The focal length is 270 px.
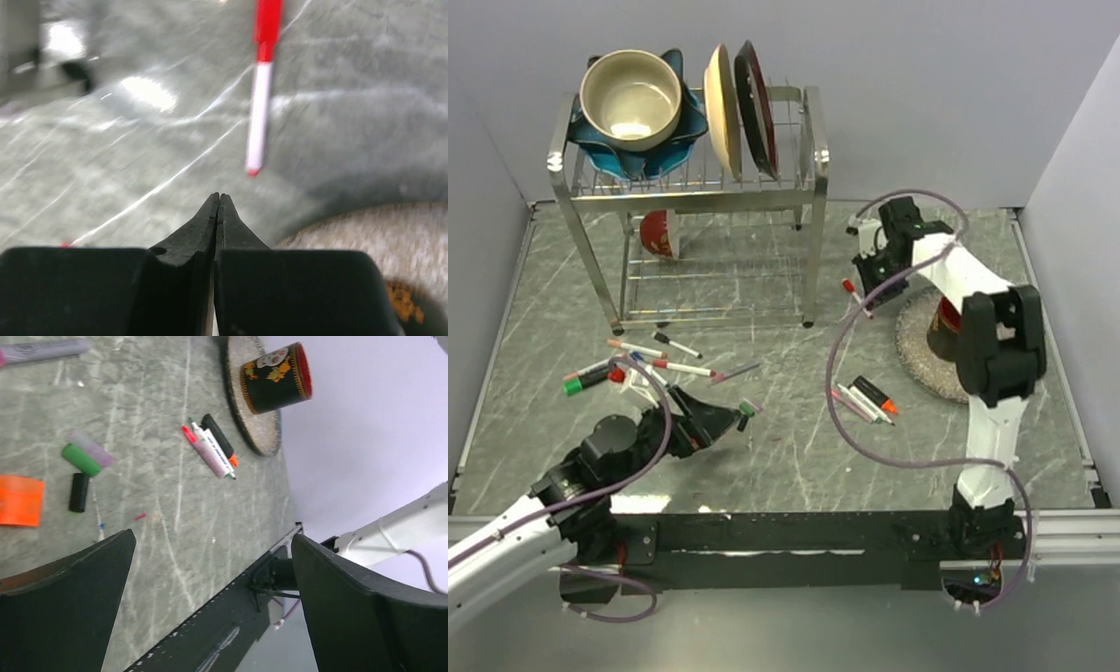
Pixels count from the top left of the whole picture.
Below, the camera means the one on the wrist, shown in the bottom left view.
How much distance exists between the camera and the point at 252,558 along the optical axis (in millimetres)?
495

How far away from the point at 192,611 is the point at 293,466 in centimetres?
57.0

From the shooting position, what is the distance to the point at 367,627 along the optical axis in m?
0.071

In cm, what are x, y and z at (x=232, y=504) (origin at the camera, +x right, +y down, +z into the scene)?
(1.5, -0.1, 45.1)

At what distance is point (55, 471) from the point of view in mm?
209

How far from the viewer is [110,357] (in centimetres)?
26.8

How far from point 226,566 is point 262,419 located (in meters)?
0.349

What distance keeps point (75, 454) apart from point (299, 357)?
41.5 centimetres

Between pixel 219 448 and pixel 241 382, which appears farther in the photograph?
pixel 241 382

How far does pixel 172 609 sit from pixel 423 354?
29.58 inches

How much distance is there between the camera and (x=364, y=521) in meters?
0.726

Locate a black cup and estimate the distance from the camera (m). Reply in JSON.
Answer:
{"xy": [273, 378], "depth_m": 0.488}

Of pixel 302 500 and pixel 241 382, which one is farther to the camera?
pixel 302 500

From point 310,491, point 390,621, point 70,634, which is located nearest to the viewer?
point 390,621

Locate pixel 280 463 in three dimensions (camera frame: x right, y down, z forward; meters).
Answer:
(0.145, -0.109, 0.703)

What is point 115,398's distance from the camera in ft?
0.875

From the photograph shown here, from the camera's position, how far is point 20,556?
0.597 feet

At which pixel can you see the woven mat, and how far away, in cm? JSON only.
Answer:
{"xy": [262, 434], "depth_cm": 59.6}

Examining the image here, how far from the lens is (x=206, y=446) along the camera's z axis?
0.389 meters
